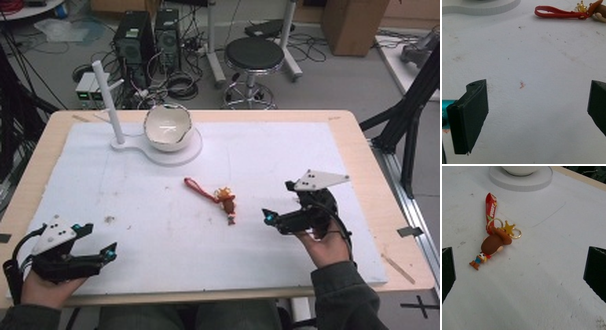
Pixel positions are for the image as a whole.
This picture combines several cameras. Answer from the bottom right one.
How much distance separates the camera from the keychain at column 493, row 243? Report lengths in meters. 0.214 meters
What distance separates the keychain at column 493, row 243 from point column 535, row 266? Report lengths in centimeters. 7.1 centimeters
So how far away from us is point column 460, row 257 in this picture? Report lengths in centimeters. 21.6 centimeters
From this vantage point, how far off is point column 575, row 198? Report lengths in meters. 0.351 meters
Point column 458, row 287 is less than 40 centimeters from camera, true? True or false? True
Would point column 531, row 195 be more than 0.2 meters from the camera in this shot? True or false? True
